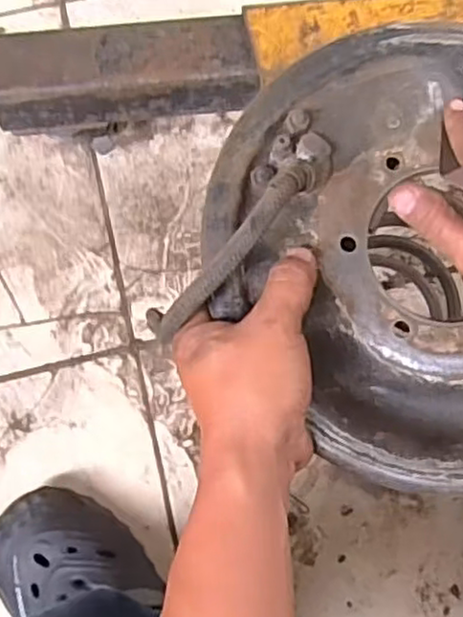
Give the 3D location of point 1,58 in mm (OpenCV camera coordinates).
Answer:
(-190, -207, 581)

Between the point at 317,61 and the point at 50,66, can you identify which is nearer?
the point at 317,61

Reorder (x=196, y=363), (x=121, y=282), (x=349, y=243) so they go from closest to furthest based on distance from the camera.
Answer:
(x=196, y=363), (x=349, y=243), (x=121, y=282)

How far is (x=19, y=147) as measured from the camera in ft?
2.44

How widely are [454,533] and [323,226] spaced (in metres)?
0.40

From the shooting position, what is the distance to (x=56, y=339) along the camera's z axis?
2.306 feet

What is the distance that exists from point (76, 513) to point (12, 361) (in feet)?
0.57

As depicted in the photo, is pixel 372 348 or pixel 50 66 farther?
pixel 50 66

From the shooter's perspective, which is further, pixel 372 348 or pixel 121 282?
pixel 121 282

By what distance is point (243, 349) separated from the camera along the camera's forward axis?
1.095ft

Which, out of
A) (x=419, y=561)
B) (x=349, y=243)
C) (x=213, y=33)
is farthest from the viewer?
(x=419, y=561)

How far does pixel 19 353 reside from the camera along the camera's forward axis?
2.308 feet

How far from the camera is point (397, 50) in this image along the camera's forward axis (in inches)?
15.80

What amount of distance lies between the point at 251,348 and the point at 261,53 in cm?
33.3

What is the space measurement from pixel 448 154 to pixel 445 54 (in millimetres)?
68

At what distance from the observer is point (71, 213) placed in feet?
2.38

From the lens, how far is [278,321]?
1.101ft

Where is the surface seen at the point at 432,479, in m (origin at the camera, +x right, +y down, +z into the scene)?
(0.106, 0.090, 0.354)

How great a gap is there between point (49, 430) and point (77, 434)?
2.8 centimetres

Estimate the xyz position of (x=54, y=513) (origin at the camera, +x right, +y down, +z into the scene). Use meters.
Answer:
(-0.154, 0.179, 0.613)

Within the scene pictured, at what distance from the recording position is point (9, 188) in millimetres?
735

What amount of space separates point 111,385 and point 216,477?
1.310ft

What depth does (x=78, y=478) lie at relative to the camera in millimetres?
673
